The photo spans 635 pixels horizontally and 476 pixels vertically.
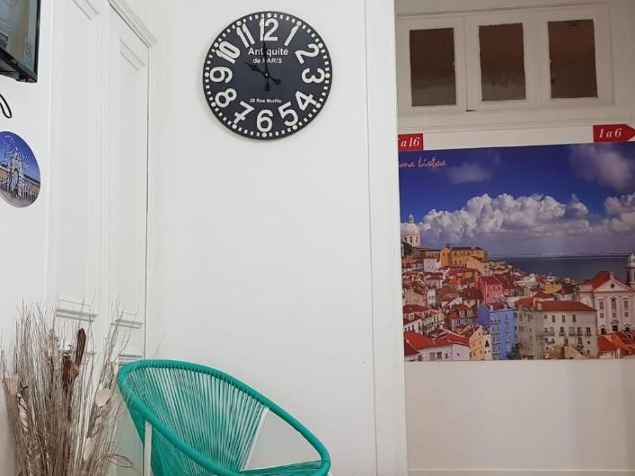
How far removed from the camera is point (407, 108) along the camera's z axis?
473 cm

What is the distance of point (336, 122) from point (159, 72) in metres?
0.78

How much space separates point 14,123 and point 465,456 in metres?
3.01

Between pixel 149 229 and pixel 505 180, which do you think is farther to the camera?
pixel 505 180

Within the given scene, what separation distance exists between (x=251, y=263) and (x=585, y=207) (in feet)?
6.57

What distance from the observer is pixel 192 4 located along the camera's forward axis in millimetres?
3694

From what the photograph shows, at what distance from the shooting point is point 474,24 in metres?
4.73

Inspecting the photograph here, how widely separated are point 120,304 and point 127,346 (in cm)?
19

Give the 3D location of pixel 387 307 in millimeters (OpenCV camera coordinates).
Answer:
(284, 282, 3428)

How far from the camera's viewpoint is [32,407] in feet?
6.99

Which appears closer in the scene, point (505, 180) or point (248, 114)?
point (248, 114)

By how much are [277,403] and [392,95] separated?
1357mm

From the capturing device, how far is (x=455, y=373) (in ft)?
14.7

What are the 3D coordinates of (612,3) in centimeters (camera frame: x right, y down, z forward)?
(162, -129, 462)

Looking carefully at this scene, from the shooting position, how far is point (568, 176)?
4.55 meters

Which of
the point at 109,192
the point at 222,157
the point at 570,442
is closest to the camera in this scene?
the point at 109,192

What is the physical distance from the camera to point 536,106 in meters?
4.62

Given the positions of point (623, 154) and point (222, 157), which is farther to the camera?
point (623, 154)

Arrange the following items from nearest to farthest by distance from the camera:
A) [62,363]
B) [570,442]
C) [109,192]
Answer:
[62,363] → [109,192] → [570,442]

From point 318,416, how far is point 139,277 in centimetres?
90

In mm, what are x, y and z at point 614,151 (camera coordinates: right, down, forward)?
(1600, -466, 4533)

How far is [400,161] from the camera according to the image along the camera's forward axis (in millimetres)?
4711

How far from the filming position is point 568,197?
454 cm
